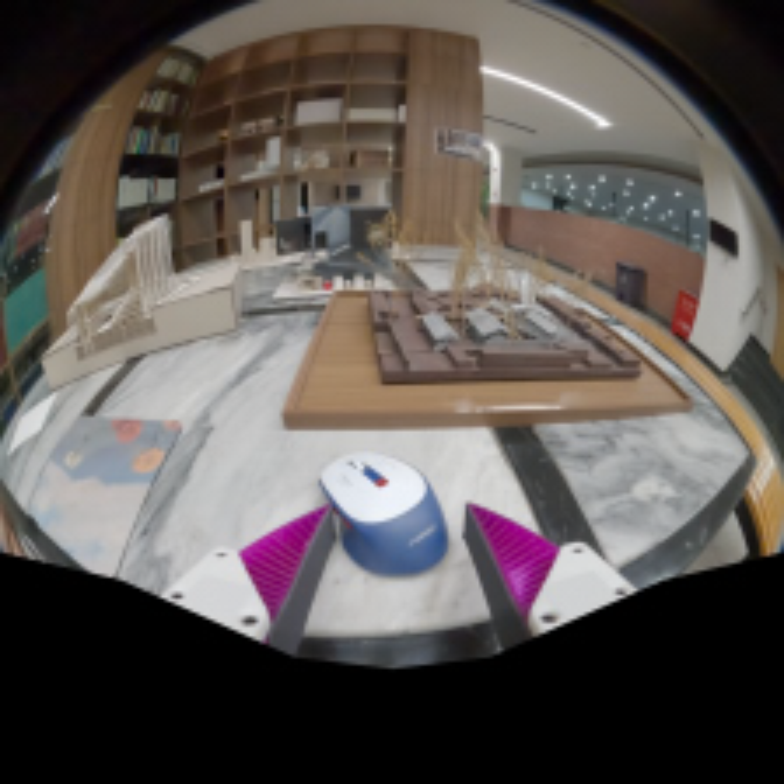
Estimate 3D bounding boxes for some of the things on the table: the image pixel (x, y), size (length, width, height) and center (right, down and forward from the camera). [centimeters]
1. blue and white computer mouse: [390, 516], [8.8, 6.0, 4.1], [-0.6, 8.2, 19.1] cm

